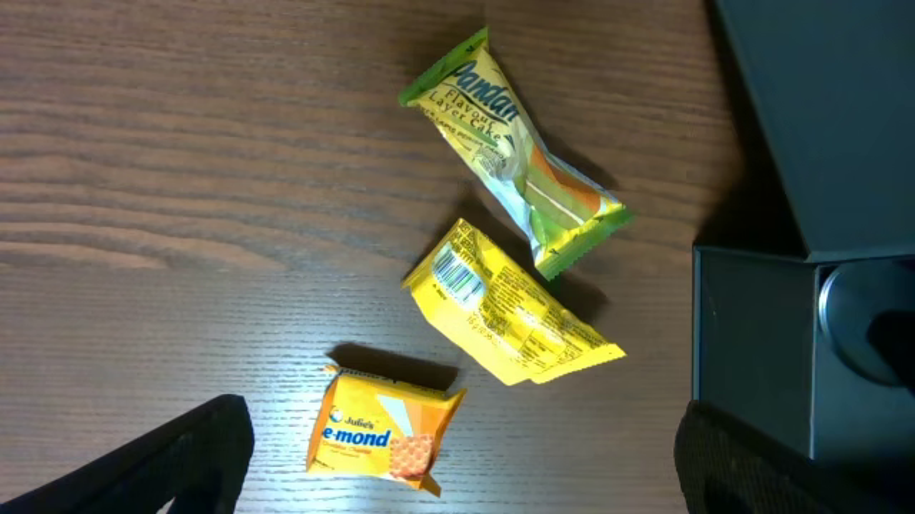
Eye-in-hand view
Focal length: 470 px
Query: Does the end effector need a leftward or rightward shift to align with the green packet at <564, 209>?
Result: Pretty sure it's right.
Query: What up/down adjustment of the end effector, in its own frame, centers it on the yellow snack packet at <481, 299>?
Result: The up/down offset of the yellow snack packet at <481, 299> from the tool axis, in the end effector's frame, is 4.5 cm down.
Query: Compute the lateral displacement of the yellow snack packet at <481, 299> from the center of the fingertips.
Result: 1.0 cm to the right to line up with the yellow snack packet at <481, 299>.
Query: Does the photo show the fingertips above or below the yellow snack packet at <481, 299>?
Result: In the photo, the fingertips are below the yellow snack packet at <481, 299>.
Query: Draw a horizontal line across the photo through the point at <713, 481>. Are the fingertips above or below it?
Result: The fingertips appear above the point at <713, 481> in the photo.
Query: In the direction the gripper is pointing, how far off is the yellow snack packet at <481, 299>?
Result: The yellow snack packet at <481, 299> is 12.2 cm ahead.
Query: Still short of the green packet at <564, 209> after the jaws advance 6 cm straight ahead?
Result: Yes
